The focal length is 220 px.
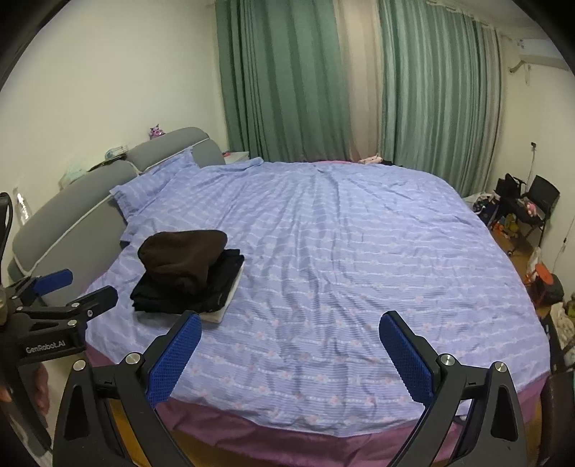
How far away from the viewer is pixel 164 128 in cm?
144.4

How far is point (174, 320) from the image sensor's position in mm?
566

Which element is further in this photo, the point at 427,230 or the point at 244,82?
the point at 244,82

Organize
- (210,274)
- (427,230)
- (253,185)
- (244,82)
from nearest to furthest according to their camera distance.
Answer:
(210,274)
(427,230)
(253,185)
(244,82)

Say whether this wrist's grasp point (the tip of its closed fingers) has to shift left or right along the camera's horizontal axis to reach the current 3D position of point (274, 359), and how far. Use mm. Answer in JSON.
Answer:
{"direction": "left", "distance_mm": 42}

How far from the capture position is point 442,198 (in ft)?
3.663

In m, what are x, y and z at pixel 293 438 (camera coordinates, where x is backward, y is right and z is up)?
(-0.367, 0.003, -0.434)

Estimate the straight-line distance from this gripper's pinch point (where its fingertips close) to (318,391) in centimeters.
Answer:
40.7

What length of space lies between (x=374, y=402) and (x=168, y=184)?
4.423 ft

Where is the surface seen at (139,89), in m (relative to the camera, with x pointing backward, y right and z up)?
(-1.051, -1.154, 1.197)

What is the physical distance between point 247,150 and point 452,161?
2.434 m

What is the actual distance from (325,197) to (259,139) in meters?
1.648

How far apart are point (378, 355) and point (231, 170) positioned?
134.1 centimetres

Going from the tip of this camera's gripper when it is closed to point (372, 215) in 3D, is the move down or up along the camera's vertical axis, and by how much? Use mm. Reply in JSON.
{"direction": "up", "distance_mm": 175}

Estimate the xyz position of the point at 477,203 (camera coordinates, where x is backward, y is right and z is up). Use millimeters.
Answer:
(-1836, 2116, 500)

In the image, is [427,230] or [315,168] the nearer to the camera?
[427,230]

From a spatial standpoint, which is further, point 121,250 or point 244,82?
point 244,82

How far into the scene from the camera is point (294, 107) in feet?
6.675

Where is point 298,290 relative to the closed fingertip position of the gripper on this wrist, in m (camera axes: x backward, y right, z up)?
(-0.518, 0.018, -0.089)

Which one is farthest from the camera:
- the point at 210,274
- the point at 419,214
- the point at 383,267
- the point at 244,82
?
the point at 244,82

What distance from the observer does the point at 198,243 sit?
58.0 centimetres

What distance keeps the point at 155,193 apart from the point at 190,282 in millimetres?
828

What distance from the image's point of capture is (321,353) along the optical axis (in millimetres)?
487

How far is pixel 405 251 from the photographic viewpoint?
737 millimetres

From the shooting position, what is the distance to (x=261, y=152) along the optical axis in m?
2.387

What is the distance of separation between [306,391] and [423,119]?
2.487m

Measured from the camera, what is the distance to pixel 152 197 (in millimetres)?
1007
